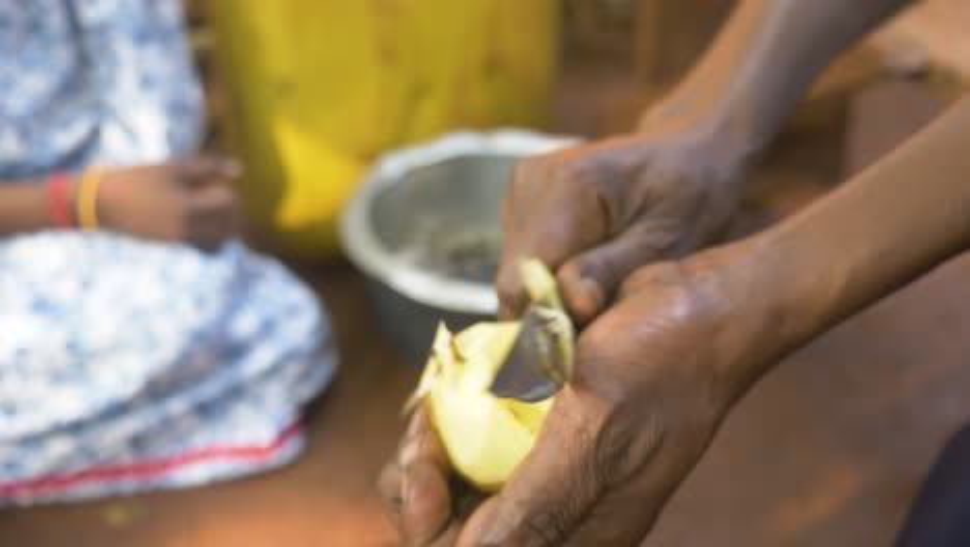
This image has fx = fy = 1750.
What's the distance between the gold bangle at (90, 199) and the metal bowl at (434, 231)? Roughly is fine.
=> 0.3 meters
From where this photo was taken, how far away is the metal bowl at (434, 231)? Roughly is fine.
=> 1.7 meters
